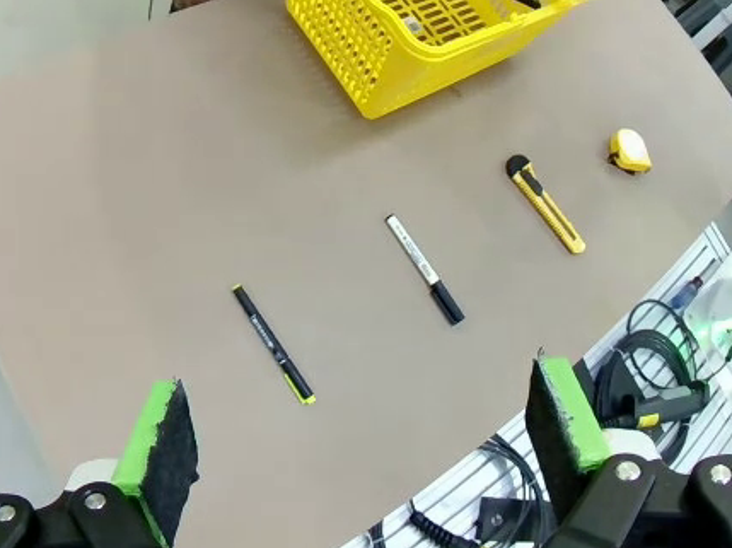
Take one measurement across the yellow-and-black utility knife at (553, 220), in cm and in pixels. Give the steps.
Physical span ≈ 14.4 cm
Edges: (511, 158), (577, 254)
Apparent span = √((577 − 511)² + (254 − 158)²) = 116 px
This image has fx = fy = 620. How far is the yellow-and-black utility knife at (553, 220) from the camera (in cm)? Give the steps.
Distance = focal length × physical span ÷ apparent span = 620 × 14.4 ÷ 116 = 77.0 cm
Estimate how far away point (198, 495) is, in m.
0.511
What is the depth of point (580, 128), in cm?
80.4
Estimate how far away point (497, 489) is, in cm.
71.7
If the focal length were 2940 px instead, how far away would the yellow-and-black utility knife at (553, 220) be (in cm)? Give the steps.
Distance = focal length × physical span ÷ apparent span = 2940 × 14.4 ÷ 116 = 365.0 cm
